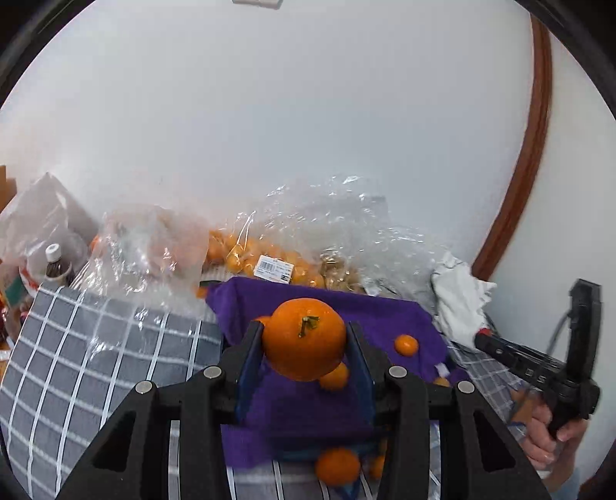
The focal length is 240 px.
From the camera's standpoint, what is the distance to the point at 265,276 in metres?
0.37

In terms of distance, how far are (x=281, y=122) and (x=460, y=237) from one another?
1.804 ft

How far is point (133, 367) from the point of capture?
0.18 m

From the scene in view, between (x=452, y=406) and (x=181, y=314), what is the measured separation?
0.29 m

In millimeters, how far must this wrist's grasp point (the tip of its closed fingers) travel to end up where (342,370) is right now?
143

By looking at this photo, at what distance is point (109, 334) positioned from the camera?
0.19m

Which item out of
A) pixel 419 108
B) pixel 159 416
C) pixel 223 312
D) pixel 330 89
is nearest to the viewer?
pixel 159 416

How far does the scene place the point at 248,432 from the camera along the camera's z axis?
0.15 m

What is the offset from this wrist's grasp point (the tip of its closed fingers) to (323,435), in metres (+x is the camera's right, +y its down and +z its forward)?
(0.017, 0.112, 0.036)

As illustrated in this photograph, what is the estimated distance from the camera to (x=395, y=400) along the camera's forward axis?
0.07m

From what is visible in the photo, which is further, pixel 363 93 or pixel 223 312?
pixel 363 93

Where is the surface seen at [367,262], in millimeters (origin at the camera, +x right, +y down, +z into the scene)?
(119, -7, 437)

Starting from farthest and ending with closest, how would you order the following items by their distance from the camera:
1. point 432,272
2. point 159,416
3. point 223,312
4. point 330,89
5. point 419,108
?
point 432,272 → point 419,108 → point 330,89 → point 223,312 → point 159,416

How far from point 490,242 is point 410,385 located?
74.4 centimetres

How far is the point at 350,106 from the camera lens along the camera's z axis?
35.2cm

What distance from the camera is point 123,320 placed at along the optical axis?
0.21 m

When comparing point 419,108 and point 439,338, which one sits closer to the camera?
point 439,338

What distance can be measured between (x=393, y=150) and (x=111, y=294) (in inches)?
20.90

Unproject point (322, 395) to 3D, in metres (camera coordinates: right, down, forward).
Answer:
(0.019, 0.143, 0.234)

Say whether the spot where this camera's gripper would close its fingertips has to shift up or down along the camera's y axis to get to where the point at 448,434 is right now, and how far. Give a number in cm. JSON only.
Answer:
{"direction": "down", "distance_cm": 2.3}

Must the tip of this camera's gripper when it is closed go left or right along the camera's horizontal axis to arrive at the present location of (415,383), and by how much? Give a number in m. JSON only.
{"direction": "right", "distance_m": 0.039}

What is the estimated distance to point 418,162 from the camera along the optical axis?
1.415ft

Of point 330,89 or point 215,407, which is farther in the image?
point 330,89

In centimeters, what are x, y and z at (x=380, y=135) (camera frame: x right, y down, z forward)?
(14.6, -25.2, 39.1)

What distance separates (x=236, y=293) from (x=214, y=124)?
0.29 meters

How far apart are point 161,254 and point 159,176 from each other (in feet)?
0.62

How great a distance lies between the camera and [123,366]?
0.18 m
